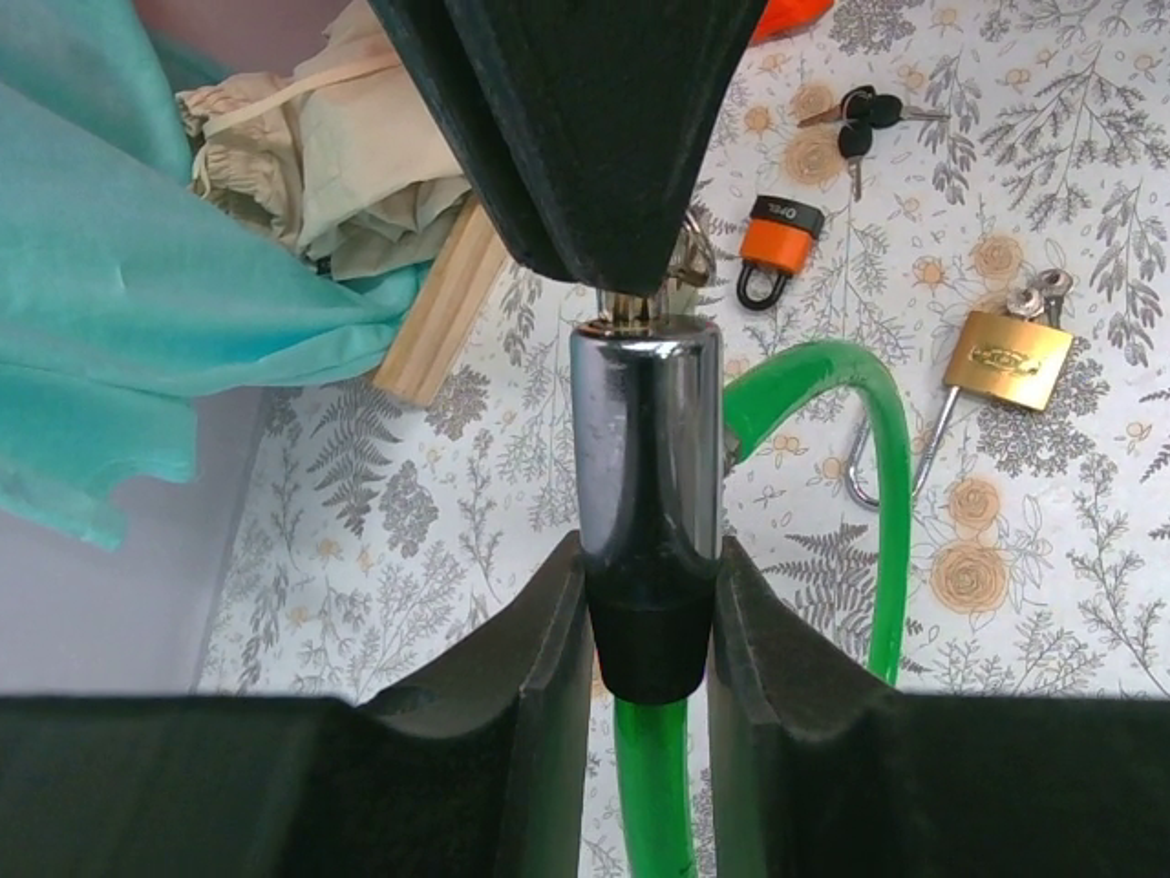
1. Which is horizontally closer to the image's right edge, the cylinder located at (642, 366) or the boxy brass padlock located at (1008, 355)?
The boxy brass padlock
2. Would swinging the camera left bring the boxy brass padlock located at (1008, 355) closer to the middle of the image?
No
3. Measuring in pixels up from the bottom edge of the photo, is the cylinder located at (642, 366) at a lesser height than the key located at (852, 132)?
Yes
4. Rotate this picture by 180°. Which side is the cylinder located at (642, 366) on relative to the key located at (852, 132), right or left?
Right
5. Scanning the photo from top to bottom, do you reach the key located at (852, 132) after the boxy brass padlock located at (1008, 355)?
No
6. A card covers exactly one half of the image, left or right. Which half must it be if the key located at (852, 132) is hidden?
Right
